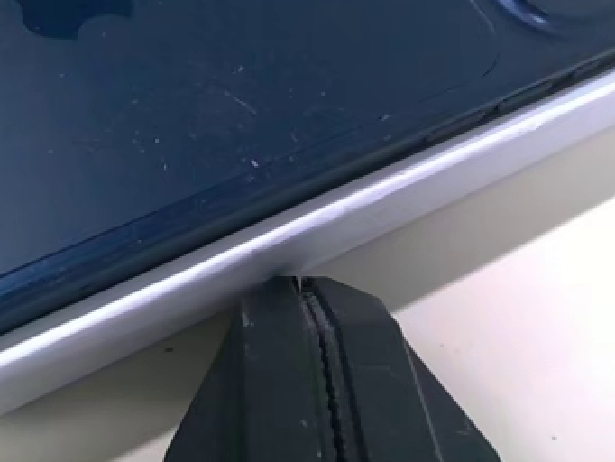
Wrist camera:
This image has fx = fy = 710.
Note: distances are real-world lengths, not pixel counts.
Please estimate how far the point at <468, 100> lies from the point at <397, 439>. No need to be exact. Reply in plain English.
The point at <397, 439> lies at a distance from the point at <468, 100> of about 5 centimeters.
Please estimate how far the point at <496, 197> lies from the point at <495, 13>. No need to be exact. Reply in plain English.
The point at <495, 13> lies at a distance from the point at <496, 197> of about 3 centimeters.
Please estimate how far the point at <579, 295> lies from the point at <449, 419>. No need to be exact. Reply in plain English.
The point at <449, 419> lies at a distance from the point at <579, 295> of about 6 centimeters.
What's the depth to the point at <8, 399>? No need to be exact. Reply in plain English.
The point at <8, 399> appears at a camera distance of 8 centimeters.
Range to the point at <496, 197>? No need to be exact. Reply in plain English.
The z-distance from the camera to the point at <496, 197> is 13 centimeters.
Is the point at <579, 295> out past 20 centimeters from the camera? Write 1 for yes and 0 for no.
0
